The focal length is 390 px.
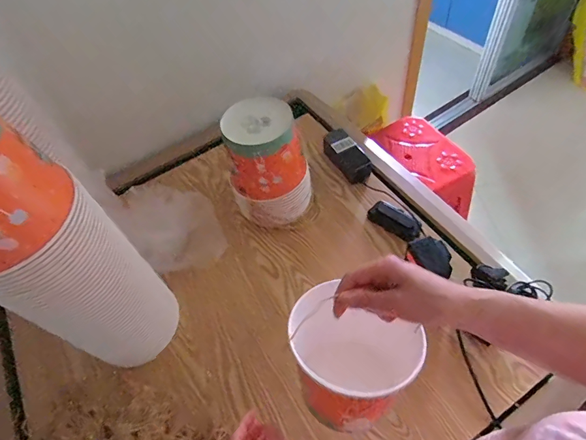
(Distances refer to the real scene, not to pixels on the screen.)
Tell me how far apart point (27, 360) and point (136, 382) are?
19.4 centimetres

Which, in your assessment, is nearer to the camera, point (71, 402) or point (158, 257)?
point (71, 402)

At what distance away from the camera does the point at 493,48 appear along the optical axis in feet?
6.180

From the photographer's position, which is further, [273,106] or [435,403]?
[273,106]

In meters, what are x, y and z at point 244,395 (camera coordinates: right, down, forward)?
(-0.080, 0.287, 0.640)

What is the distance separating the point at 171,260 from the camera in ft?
2.557

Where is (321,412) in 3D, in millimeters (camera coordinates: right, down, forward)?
(44, 301, 611)

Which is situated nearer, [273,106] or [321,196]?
[273,106]

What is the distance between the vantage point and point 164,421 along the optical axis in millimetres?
612

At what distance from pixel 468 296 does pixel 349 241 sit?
1.432 feet

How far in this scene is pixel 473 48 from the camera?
2293 millimetres

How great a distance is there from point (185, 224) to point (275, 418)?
0.408 m

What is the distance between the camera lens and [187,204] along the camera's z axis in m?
0.817

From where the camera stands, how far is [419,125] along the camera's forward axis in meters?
1.167

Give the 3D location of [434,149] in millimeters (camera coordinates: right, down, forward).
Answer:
(404, -201, 1118)

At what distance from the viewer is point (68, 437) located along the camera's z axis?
61.1 cm

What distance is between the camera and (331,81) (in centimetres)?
134.5

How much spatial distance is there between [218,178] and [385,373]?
564 millimetres

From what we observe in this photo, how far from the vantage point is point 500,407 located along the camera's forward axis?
598 mm

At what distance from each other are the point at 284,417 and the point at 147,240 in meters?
0.418

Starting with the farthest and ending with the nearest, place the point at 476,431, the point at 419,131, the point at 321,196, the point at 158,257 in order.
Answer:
the point at 419,131
the point at 321,196
the point at 158,257
the point at 476,431

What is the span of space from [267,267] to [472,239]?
40.9 centimetres

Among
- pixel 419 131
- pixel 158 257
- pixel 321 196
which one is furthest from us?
pixel 419 131
